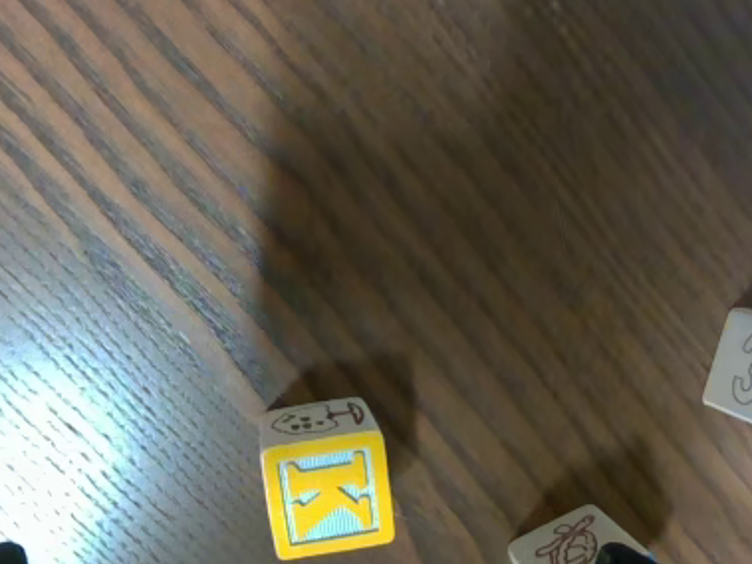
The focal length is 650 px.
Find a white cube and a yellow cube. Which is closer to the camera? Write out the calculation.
White cube: at (552, 553), depth ≈ 18.3 cm
Yellow cube: at (324, 459), depth ≈ 15.4 cm
Comparison: 15.4 < 18.3
Closer to the camera: yellow cube
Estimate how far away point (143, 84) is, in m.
0.162
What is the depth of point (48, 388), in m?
0.176
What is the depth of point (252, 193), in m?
0.169
